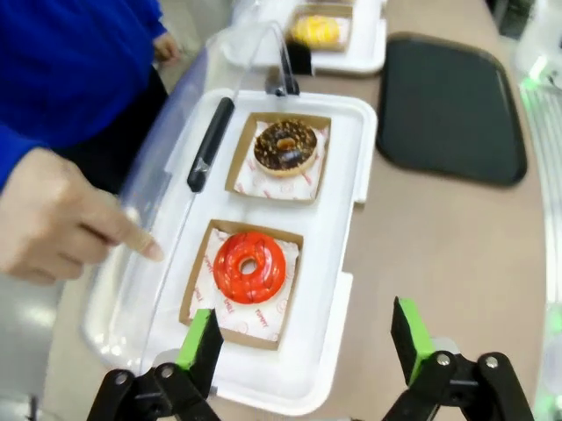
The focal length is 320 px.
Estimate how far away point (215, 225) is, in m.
0.42
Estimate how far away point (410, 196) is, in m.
0.42
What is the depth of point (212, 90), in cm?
31.1
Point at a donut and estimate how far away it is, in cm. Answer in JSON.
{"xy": [256, 287], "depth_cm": 36.8}
